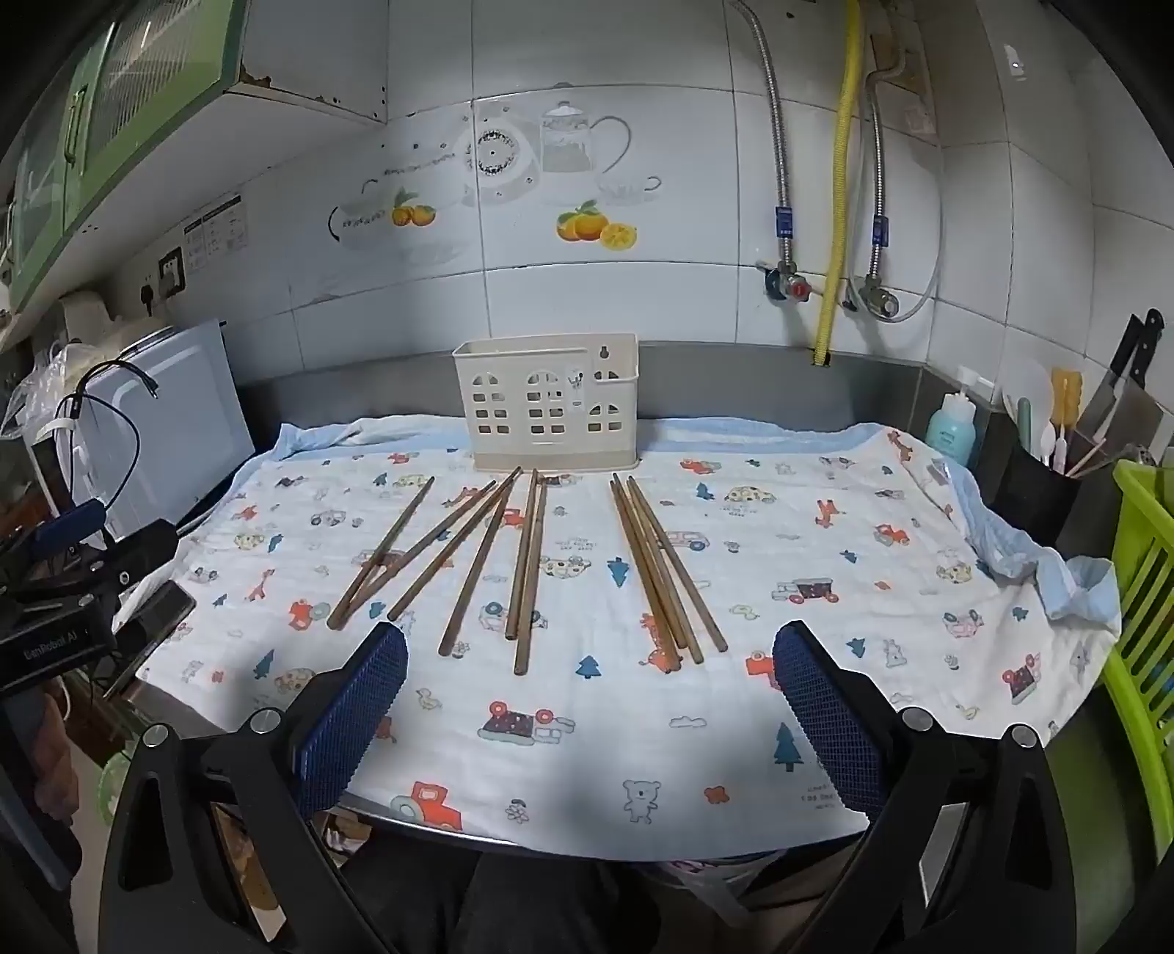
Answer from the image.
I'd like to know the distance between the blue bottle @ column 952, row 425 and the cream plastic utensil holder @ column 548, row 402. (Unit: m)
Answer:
0.488 m.
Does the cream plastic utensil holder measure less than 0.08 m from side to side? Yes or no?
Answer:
No.
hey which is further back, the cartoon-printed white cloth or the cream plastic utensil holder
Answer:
The cream plastic utensil holder.
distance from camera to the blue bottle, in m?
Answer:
0.411 m.
